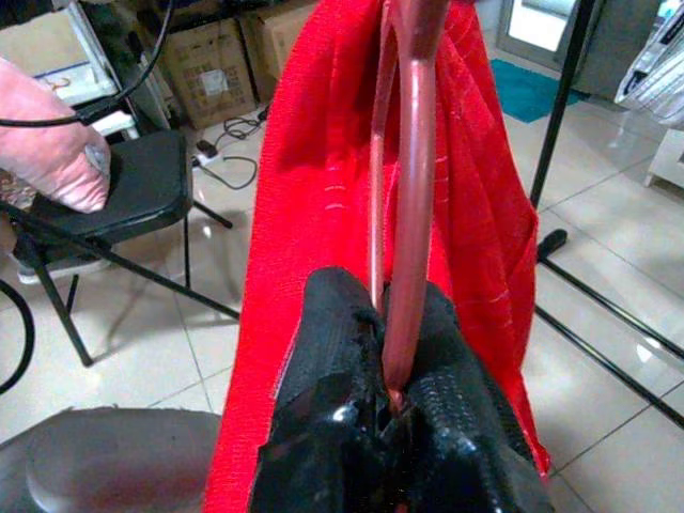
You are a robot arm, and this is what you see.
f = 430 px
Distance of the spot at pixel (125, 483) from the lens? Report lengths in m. 0.314 m.
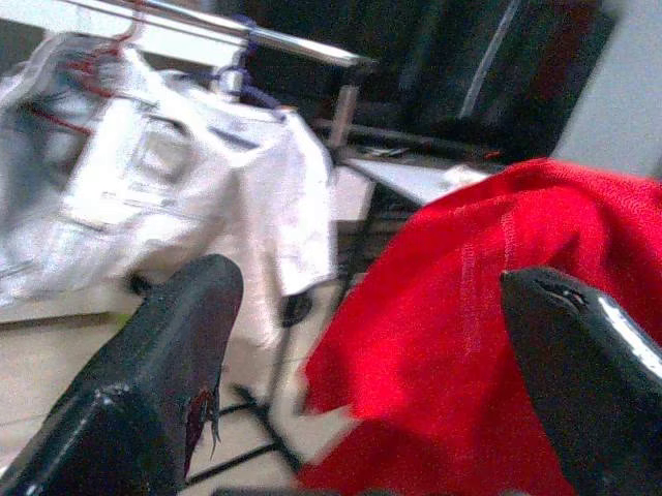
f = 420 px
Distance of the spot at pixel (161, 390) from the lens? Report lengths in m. 0.062 m.
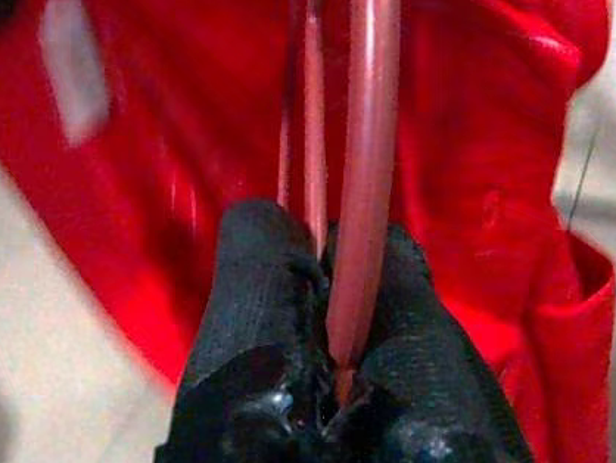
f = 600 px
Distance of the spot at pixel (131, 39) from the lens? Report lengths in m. 0.154 m.
